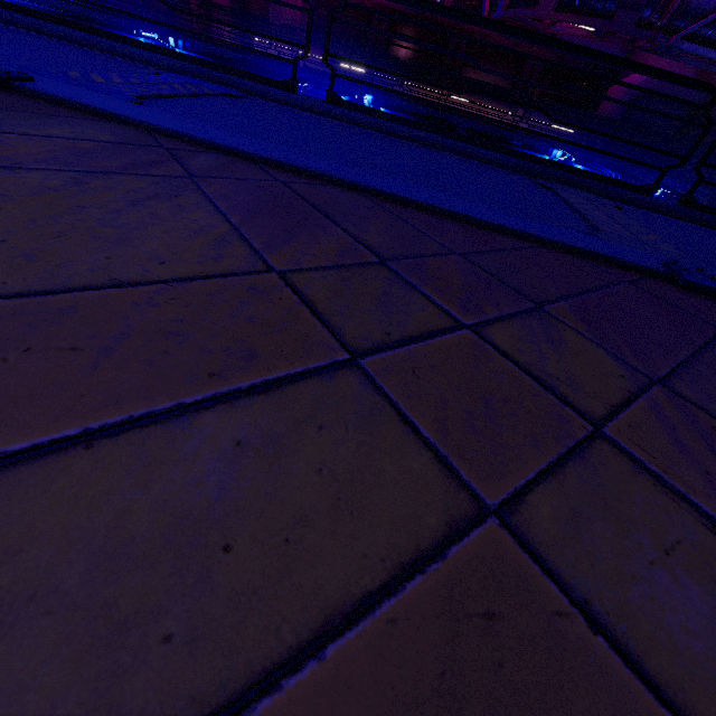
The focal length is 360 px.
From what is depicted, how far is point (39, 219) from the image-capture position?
3.44 ft

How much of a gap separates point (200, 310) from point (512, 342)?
0.90 m

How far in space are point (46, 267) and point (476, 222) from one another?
1948 mm

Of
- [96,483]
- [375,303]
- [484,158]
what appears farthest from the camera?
[484,158]

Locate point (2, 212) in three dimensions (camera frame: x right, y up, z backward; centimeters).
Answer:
(-103, 42, -104)

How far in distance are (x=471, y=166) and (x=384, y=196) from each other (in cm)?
314

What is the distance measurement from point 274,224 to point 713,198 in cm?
1963

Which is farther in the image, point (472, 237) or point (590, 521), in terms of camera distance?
point (472, 237)

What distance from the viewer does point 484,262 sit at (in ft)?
5.30

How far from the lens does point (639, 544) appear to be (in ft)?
2.15

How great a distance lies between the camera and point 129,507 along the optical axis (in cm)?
51

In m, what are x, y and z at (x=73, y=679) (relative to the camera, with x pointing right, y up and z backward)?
(-0.30, -0.33, -0.37)

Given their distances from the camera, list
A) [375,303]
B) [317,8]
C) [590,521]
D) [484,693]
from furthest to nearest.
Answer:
1. [317,8]
2. [375,303]
3. [590,521]
4. [484,693]

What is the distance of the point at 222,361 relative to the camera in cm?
77

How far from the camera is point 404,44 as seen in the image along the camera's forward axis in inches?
917

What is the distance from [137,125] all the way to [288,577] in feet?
8.38

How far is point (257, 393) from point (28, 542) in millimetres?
383

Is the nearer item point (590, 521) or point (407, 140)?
point (590, 521)

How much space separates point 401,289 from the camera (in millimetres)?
1225

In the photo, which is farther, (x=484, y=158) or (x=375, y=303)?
(x=484, y=158)

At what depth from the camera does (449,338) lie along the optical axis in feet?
3.45

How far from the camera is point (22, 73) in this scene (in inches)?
83.0

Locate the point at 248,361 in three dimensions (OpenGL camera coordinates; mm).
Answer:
(-241, -9, -790)
